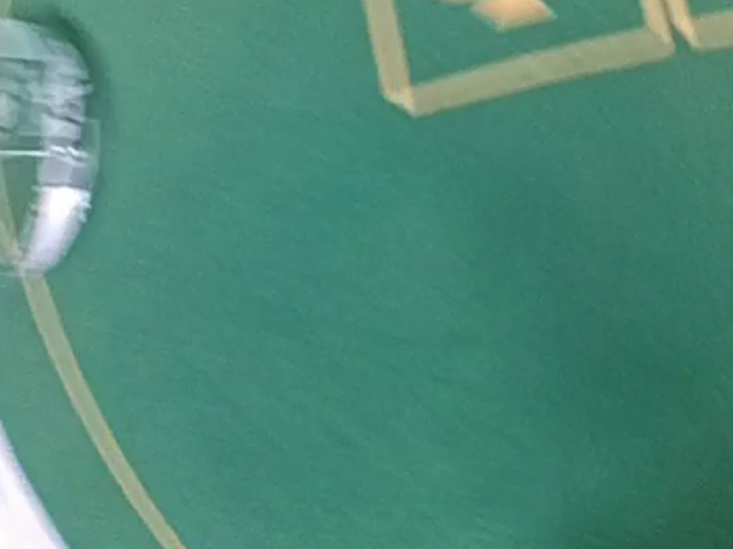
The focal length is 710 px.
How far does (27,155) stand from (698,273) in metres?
0.13

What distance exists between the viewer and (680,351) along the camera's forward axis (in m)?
0.10

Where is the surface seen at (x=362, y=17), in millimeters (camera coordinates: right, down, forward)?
(-2, -42, 111)

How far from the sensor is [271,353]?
12.3cm

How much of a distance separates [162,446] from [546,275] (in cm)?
8.4

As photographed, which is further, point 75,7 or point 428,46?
point 75,7

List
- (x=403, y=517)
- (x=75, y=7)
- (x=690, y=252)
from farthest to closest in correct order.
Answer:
(x=75, y=7) > (x=403, y=517) > (x=690, y=252)

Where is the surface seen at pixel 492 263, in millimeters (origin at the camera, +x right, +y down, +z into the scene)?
(19, -2, 105)

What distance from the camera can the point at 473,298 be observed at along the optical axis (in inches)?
4.21

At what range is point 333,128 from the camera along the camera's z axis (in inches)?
4.50

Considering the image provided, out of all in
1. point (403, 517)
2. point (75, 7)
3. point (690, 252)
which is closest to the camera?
point (690, 252)

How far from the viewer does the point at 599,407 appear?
0.10 meters

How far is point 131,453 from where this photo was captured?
0.459 ft

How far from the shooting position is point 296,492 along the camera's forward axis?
4.86 inches

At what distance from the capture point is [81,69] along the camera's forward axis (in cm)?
13.6

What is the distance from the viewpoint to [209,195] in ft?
0.41

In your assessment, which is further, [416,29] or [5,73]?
[5,73]

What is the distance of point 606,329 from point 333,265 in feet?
0.15

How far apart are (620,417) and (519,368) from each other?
1.7cm

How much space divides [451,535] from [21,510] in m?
0.12

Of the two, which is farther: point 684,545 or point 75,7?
point 75,7

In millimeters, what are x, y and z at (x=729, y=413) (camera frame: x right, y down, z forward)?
(53, 20, 92)

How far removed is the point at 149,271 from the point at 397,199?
0.173ft
